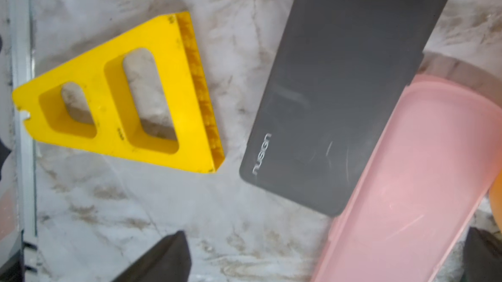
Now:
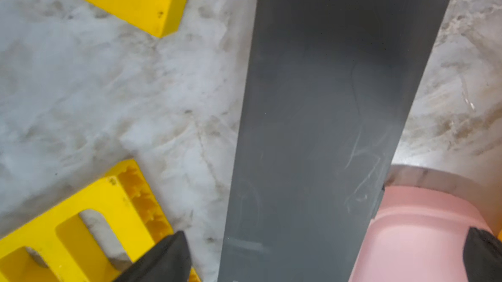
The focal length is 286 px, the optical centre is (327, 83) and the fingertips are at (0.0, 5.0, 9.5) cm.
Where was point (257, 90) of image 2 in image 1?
out of view
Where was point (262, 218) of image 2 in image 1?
[308, 67]
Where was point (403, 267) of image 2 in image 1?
[425, 150]
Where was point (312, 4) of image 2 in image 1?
out of view
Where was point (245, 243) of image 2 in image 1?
[286, 91]
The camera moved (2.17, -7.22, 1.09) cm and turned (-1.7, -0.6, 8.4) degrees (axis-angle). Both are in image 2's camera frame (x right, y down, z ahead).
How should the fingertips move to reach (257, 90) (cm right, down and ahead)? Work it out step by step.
Match in image 1: out of view, so can't triangulate
Depth by eye ≈ 11.7 cm
Right of the camera = (x − centre x) × depth / focal length = (257 − 327) × 11.7 / 286 = -2.9 cm
Down from the camera = (y − centre y) × depth / focal length = (90 − 83) × 11.7 / 286 = 0.3 cm
Offset = (right, down, depth) − fingertips = (-2.9, 0.3, 11.7) − (0.0, 5.0, 9.5) = (-2.9, -4.7, 2.2) cm
If I closed now, would that point be between the fingertips? no
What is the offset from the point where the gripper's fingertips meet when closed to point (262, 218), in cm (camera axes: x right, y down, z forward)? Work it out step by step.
Match in image 1: (308, 67)
Lens distortion: small
Corrected for the turn = (308, 67) rotated by (1.7, 0.6, -8.4) degrees = (308, 61)
Shift in y = 61 − 218 = -157 px
Pixels from centre = 61 − 83 = -22 px
Depth = (focal length × move down − pixels from centre × move ahead) / shift = (286 × (-7.22) − (-22) × 1.09) / (-157) = (-2064.92 − (-23.98)) / (-157) = -2040.94 / (-157) = 13.0 cm
Right of the camera ≈ -2.9 cm
Down from the camera ≈ 5.7 cm
Offset = (right, down, depth) − fingertips = (-2.9, 5.7, 13.0) − (0.0, 5.0, 9.5) = (-2.9, 0.7, 3.5) cm
If I closed now, would that point be between the fingertips? no
